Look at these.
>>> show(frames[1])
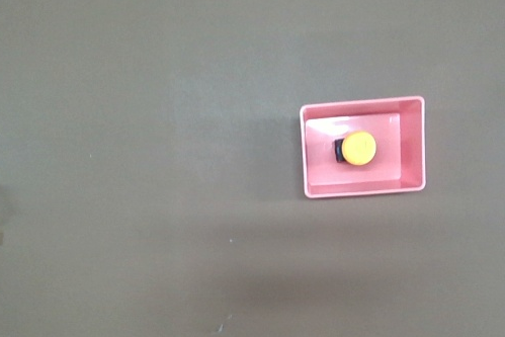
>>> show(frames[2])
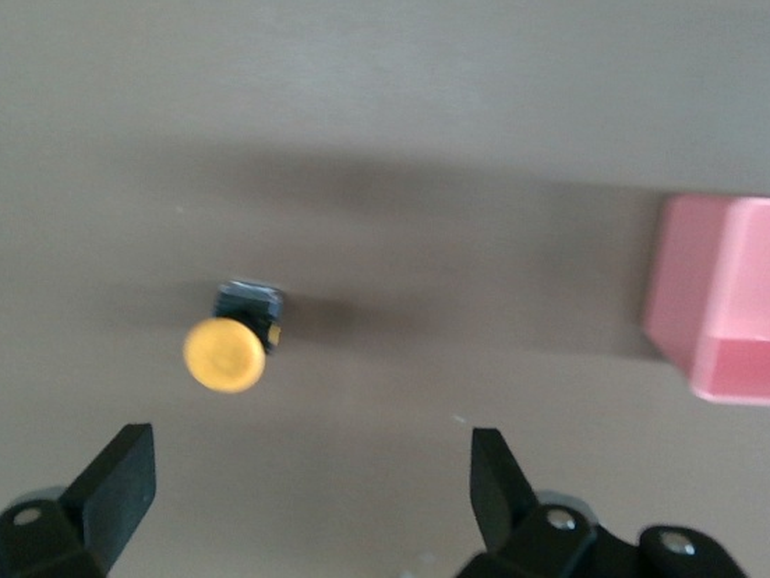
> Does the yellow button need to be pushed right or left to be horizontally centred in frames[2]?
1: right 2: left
1
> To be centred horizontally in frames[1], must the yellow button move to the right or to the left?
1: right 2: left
2
